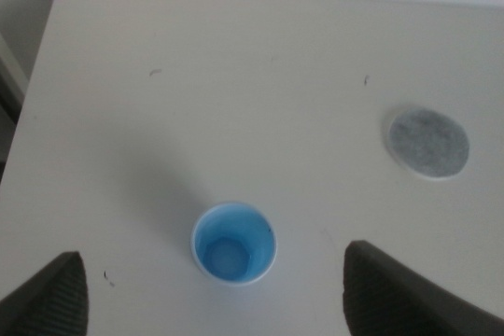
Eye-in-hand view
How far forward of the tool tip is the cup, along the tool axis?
~263mm
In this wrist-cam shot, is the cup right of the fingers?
yes
